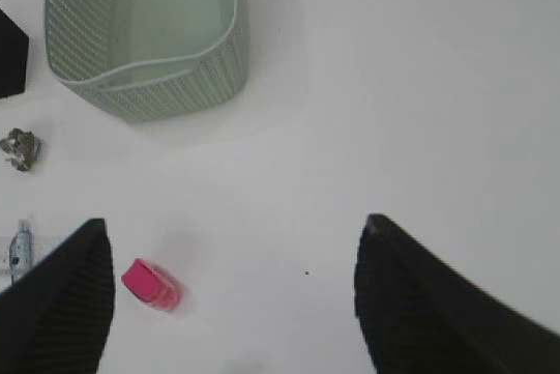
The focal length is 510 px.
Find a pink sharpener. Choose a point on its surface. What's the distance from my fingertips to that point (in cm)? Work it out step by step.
Where the fingertips would meet: pixel (231, 231), depth ~ 12.1 cm
Pink sharpener: pixel (152, 283), depth ~ 34.0 cm
Forward = object depth - fingertip depth = 34.0 - 12.1 = 21.9 cm
Right of the fingertips ~ -5.4 cm
Down from the fingertips ~ 8.0 cm
Distance = sqrt(forward**2 + right**2 + down**2) = sqrt(21.9**2 + (-5.4)**2 + 8.0**2) = 23.9 cm
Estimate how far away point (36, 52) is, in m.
0.514
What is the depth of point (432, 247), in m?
0.343
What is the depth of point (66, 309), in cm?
9.0
